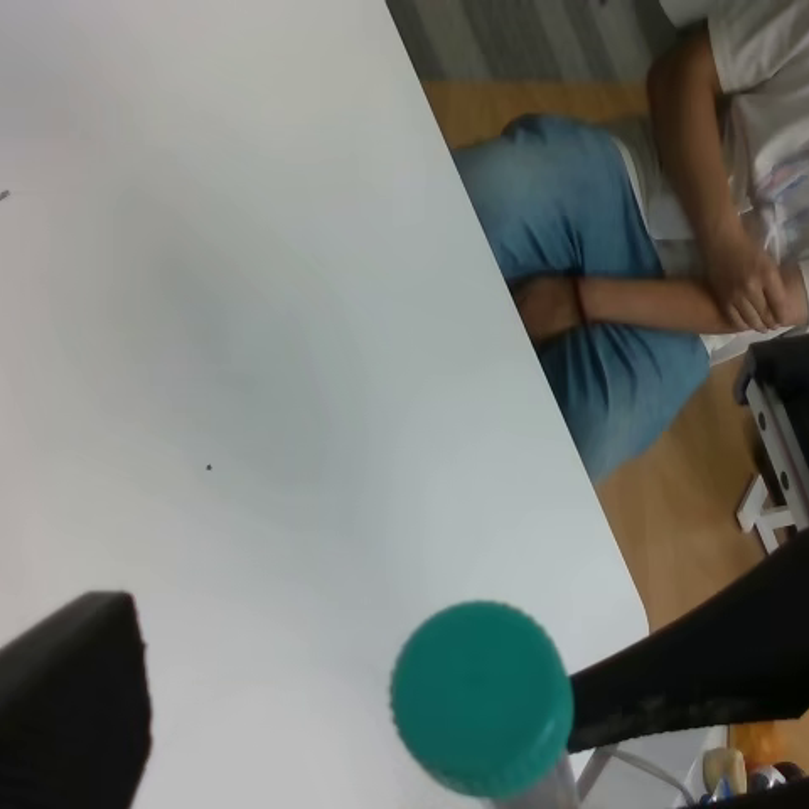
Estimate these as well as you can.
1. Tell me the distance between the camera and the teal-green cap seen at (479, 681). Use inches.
4.3 in
